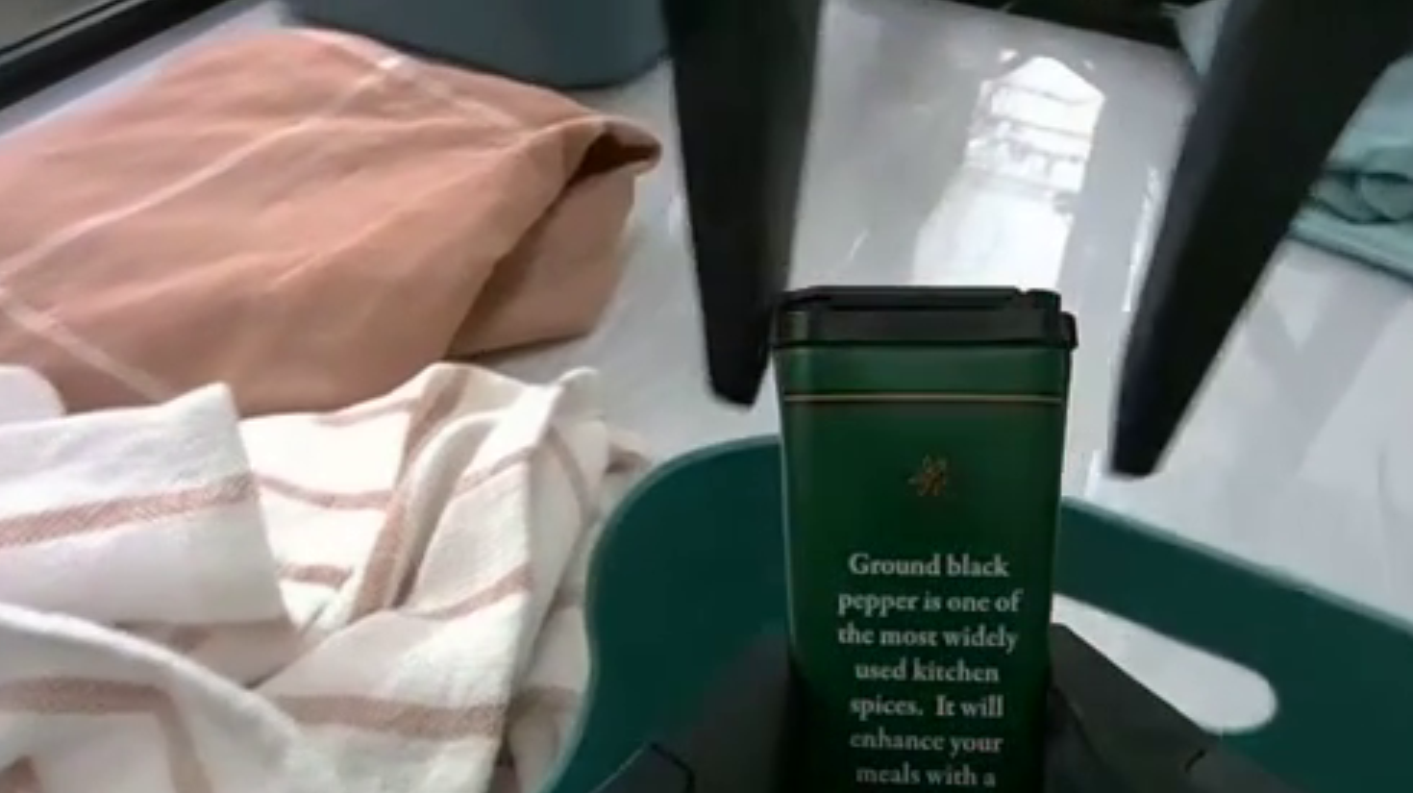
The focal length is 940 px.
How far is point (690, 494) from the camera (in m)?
0.171
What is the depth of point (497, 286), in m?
0.346
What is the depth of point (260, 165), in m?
0.358
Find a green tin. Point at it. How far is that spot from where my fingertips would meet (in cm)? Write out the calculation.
Where the fingertips would meet: pixel (901, 679), depth ≈ 11.0 cm
Green tin: pixel (918, 367), depth ≈ 8.8 cm
Forward = object depth - fingertip depth = 8.8 - 11.0 = -2.2 cm
Right of the fingertips ≈ 0.0 cm
Down from the fingertips ≈ -3.3 cm
Straight-line distance = √(forward² + right² + down²) = √((-2.2)² + 0.0² + (-3.3)²) = 4.0 cm
